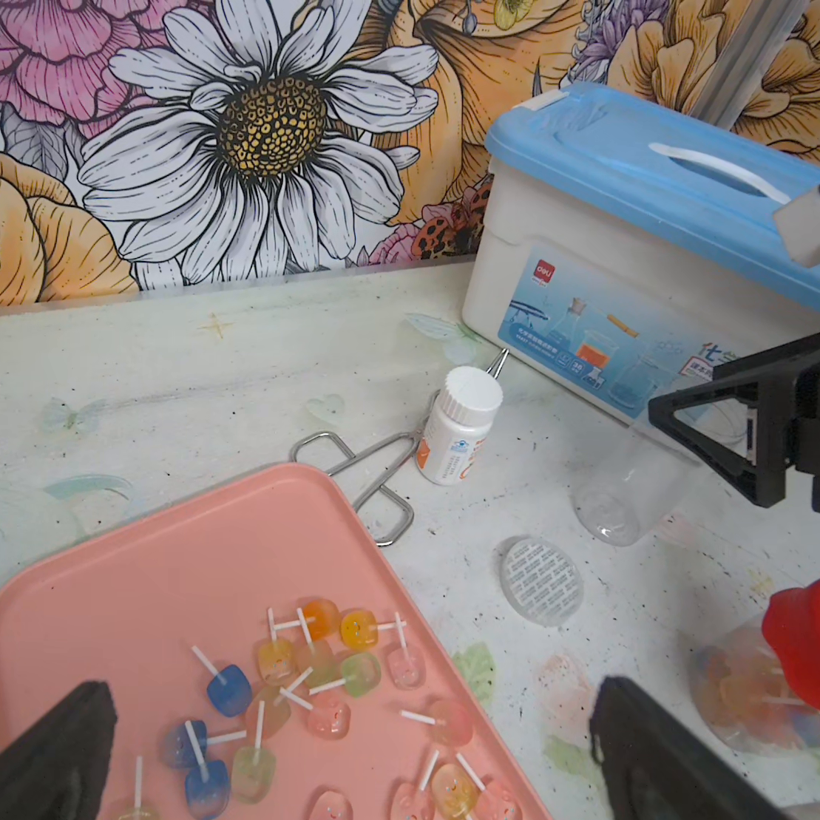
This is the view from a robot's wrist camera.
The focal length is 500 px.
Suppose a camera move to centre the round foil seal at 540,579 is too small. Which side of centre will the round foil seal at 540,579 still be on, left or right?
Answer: right
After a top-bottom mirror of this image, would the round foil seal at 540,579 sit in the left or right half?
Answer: right
